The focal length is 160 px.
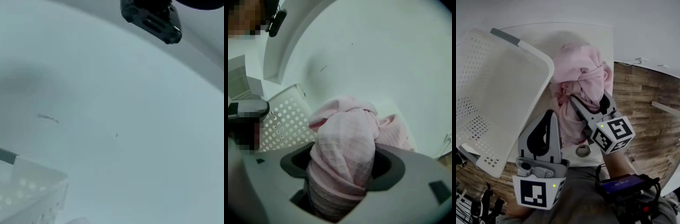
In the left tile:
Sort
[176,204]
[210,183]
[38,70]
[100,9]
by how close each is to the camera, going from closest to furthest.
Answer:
[38,70]
[100,9]
[176,204]
[210,183]

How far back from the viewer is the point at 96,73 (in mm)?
405

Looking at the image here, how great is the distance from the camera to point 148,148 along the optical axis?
0.455m

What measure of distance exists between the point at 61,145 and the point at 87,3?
1.234ft

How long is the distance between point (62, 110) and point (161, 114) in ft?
0.937

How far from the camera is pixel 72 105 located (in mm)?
370

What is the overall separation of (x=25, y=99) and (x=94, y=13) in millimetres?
288

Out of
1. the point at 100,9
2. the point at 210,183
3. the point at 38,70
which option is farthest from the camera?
the point at 210,183

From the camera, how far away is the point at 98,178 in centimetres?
38.1

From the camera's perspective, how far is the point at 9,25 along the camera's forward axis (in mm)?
323

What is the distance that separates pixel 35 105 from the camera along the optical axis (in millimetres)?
334

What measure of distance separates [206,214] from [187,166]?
289 mm

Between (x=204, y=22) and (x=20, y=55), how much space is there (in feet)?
1.871

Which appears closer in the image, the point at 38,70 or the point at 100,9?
the point at 38,70

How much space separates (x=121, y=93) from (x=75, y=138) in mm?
167

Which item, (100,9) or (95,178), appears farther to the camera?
(100,9)

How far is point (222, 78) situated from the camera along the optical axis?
65.6 cm

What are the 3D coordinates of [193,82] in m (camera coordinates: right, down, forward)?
(0.278, -0.106, 0.561)

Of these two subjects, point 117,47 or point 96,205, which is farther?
point 117,47

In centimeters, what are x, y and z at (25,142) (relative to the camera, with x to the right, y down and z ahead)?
(-18.6, 6.0, 31.5)

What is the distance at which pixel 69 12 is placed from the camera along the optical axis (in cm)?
39.0

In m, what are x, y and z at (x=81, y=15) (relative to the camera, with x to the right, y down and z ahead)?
(-0.068, -0.251, 0.403)

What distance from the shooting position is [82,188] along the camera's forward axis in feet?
1.183
